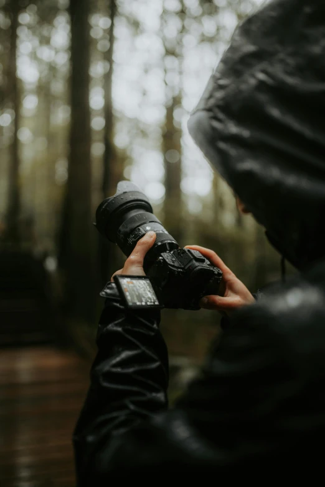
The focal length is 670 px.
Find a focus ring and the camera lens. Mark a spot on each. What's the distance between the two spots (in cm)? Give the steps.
Focus ring: at (136, 222), depth: about 99.5 cm
Camera lens: at (132, 221), depth: about 99.9 cm
Difference in the image plane: about 0.7 cm
Depth difference = 99.9 - 99.5 = 0.4 cm
Distance = sqrt(difference in the image plane^2 + depth difference^2) = sqrt(0.7^2 + 0.4^2) = 0.8 cm
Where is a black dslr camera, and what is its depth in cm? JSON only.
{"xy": [164, 253], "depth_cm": 94.0}
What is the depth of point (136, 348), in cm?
77.1
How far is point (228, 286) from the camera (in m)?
1.003
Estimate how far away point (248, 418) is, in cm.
61.8
